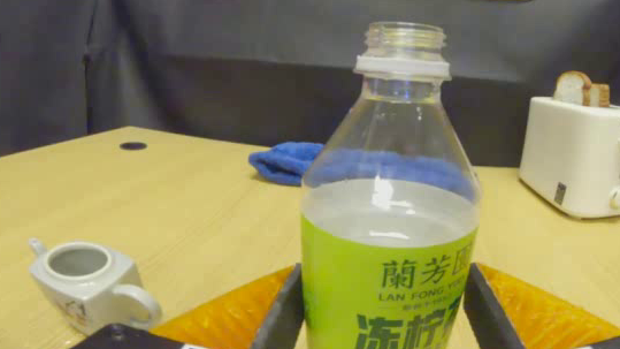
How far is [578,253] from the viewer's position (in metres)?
0.30

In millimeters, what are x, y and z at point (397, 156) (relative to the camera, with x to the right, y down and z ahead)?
(26, -6, 107)

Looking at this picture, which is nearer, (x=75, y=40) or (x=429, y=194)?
(x=429, y=194)

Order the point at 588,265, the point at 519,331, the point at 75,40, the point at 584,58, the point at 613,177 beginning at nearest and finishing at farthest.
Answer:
1. the point at 519,331
2. the point at 588,265
3. the point at 613,177
4. the point at 584,58
5. the point at 75,40

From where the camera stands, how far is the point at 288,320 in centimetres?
12.1

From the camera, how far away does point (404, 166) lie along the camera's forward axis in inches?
4.19

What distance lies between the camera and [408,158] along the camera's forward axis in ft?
0.35

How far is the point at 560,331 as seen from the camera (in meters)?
0.08

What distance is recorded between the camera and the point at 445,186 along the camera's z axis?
10.7 cm

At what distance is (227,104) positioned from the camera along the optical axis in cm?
81.9

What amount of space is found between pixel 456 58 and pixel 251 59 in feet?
1.42

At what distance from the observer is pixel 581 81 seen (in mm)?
417

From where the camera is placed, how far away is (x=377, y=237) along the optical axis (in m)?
0.10

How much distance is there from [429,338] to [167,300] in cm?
21.8

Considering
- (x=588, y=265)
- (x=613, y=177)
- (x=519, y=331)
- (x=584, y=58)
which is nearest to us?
(x=519, y=331)

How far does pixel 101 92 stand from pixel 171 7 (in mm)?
394

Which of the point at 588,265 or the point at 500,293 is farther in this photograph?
the point at 588,265

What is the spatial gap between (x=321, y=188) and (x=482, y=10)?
2.079ft

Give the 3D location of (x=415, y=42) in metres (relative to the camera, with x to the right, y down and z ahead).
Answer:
(0.032, -0.045, 0.102)

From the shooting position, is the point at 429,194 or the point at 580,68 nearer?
the point at 429,194

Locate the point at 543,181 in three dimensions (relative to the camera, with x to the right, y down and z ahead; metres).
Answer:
(0.332, 0.025, 0.461)

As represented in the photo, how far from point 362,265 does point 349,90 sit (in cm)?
63.4

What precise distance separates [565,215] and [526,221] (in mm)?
64
